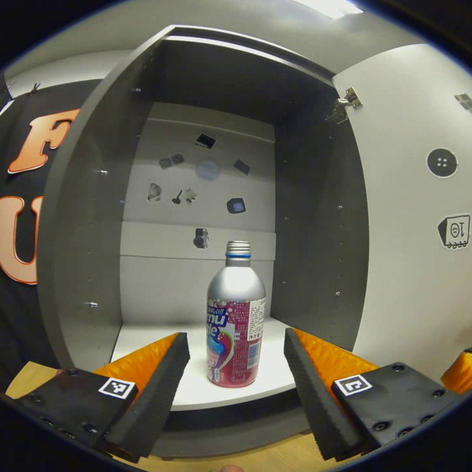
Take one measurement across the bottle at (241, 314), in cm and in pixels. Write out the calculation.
Actual span ≈ 5.7 cm
Edge pixels: (206, 313), (264, 315)
Apparent span = √((264 - 206)² + (315 - 313)²) = 58 px
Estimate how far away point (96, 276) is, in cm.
20.7
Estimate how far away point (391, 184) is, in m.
0.21
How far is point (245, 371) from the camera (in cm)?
18.5
